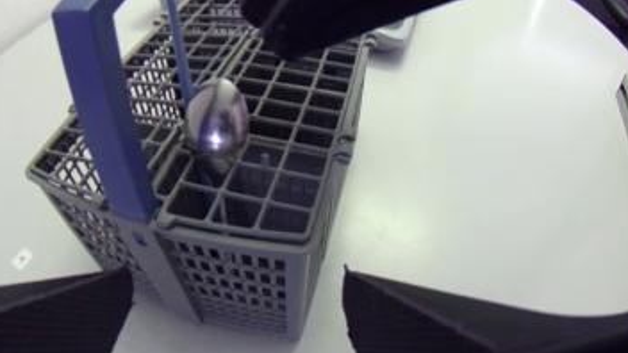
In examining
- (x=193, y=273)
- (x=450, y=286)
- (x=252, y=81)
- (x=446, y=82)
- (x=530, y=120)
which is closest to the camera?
(x=193, y=273)

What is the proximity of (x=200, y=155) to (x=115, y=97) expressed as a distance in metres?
0.050

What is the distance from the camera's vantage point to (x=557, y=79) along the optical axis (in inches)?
17.89

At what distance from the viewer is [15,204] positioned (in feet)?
0.956

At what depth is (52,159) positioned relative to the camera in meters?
0.175

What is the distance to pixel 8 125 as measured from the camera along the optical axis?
14.23 inches

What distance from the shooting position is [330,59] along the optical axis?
0.782 ft

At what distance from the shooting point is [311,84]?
0.710 ft

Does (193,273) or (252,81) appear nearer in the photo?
(193,273)

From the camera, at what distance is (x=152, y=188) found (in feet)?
0.487

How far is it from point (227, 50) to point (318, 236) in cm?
13.6

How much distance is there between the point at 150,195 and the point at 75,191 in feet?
0.146

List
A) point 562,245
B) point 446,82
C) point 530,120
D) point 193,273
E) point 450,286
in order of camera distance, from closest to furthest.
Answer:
point 193,273
point 450,286
point 562,245
point 530,120
point 446,82

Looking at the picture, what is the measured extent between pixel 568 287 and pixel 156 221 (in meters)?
0.296

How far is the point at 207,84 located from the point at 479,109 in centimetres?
32.8

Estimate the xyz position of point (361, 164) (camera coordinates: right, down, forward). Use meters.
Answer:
(0.040, -0.010, 0.339)

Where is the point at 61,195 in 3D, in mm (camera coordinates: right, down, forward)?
(-117, 9, 163)

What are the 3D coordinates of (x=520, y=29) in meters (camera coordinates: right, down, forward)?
(0.325, -0.222, 0.539)

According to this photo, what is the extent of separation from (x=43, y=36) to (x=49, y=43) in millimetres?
36

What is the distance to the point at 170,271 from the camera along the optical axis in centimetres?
17.7

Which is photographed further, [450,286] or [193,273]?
[450,286]

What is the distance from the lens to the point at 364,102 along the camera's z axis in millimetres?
393

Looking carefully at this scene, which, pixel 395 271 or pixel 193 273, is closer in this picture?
pixel 193 273
